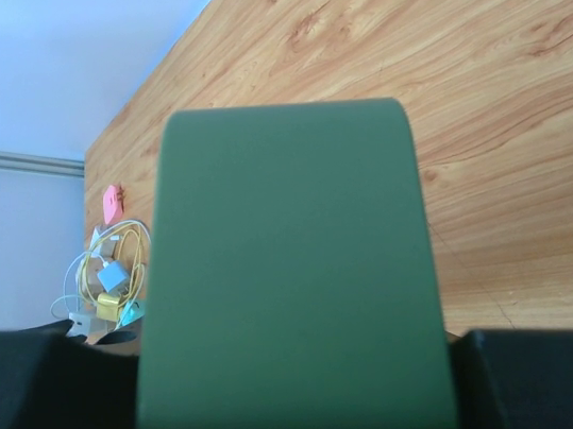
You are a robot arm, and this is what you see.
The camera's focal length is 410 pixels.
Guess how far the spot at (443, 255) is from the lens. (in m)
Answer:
0.272
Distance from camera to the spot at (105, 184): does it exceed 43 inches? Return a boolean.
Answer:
false
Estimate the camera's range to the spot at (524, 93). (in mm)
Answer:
239
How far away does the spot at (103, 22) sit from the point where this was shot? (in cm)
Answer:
57.3
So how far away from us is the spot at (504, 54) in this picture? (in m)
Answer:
0.249
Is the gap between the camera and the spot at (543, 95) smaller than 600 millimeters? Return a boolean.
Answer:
true
